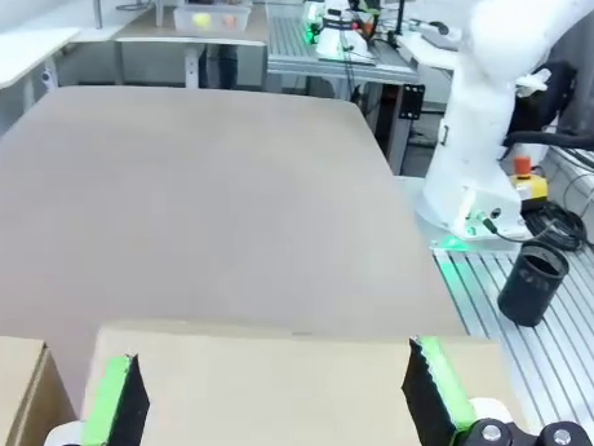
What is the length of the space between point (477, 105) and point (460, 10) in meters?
2.67

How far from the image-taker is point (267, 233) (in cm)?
50.3

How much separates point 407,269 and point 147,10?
1.94 meters

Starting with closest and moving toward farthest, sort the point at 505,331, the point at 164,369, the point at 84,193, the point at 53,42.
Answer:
the point at 164,369 < the point at 84,193 < the point at 505,331 < the point at 53,42

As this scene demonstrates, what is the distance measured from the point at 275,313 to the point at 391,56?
5.473 ft

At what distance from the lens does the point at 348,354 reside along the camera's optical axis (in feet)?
0.90

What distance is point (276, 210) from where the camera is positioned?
1.771 feet

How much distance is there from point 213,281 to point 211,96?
48.9 cm

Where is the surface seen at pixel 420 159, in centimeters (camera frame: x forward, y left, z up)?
(264.2, -71.7, 36.6)

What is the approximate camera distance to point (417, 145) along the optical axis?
109.54 inches

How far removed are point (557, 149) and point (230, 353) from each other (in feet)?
3.05

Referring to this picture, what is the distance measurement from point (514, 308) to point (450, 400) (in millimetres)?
602

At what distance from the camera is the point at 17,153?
58.1 cm

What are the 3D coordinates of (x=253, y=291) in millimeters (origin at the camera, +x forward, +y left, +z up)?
(424, 39, -63)

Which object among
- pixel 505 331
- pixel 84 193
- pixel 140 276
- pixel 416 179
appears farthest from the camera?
pixel 416 179

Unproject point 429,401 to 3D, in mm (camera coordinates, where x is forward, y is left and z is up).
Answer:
(113, -35, -46)

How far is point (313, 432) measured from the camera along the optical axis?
0.23 meters

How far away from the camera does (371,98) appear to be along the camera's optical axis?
2205mm

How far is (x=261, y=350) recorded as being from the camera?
0.27 m

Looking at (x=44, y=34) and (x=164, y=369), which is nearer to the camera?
(x=164, y=369)

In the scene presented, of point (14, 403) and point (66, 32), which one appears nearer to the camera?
point (14, 403)

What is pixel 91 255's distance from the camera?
0.43 metres

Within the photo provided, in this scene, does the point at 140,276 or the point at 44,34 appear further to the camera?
the point at 44,34
